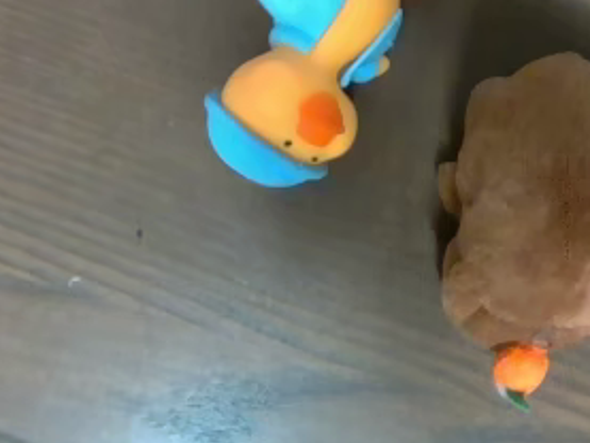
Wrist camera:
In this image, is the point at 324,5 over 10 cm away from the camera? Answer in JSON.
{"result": true}
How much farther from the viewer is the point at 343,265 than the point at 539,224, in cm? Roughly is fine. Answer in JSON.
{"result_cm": 8}
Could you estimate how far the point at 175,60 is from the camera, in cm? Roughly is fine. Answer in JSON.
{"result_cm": 31}
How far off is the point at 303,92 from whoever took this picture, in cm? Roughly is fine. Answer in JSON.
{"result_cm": 26}
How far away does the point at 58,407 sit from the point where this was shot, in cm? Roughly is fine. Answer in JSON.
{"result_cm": 29}
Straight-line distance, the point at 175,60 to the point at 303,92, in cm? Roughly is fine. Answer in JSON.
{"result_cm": 8}
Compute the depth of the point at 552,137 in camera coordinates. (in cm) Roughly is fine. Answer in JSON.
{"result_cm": 22}
